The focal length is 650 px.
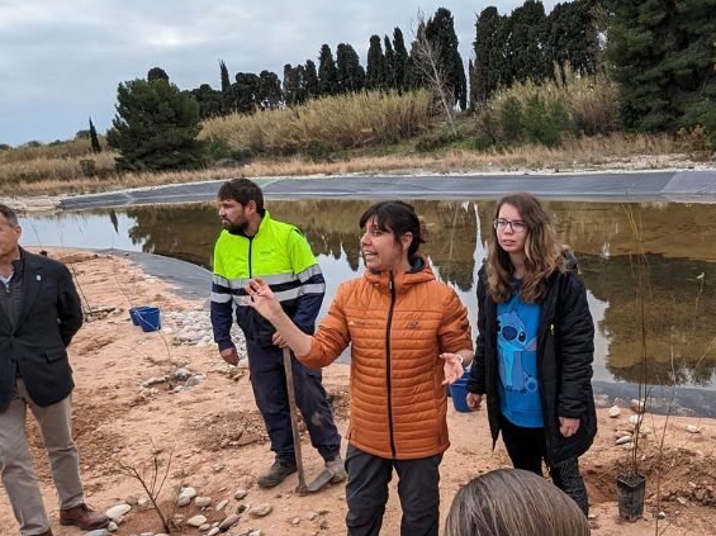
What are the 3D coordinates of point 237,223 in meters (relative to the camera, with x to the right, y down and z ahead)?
(-0.68, -0.25, 4.24)

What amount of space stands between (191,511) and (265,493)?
1.42 feet

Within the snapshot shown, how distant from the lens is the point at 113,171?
3688cm

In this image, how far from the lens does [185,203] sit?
27.6 metres

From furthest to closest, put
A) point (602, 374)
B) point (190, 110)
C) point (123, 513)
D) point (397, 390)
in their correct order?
point (190, 110)
point (602, 374)
point (123, 513)
point (397, 390)

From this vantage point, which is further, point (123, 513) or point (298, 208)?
point (298, 208)

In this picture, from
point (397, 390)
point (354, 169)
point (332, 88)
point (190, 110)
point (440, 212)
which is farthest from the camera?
point (332, 88)

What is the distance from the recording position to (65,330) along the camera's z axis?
3966 mm

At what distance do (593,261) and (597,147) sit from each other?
15.2 m

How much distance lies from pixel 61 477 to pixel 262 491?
1.12 meters

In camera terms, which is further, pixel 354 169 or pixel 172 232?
pixel 354 169

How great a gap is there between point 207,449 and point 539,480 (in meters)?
4.44

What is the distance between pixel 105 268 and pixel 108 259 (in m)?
1.05

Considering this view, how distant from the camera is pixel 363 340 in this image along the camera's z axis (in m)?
2.79

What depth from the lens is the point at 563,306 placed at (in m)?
2.69

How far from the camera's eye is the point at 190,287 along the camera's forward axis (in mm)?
11167

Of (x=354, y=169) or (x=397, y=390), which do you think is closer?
(x=397, y=390)

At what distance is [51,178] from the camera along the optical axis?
3922 cm

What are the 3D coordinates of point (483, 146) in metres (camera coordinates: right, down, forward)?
(5.71, -5.33, 28.85)

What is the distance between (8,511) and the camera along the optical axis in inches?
178

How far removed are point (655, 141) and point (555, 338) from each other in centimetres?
2278

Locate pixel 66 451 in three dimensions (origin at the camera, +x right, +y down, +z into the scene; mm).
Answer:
(-1624, 1081, 4079)

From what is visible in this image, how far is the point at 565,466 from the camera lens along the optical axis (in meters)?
2.82
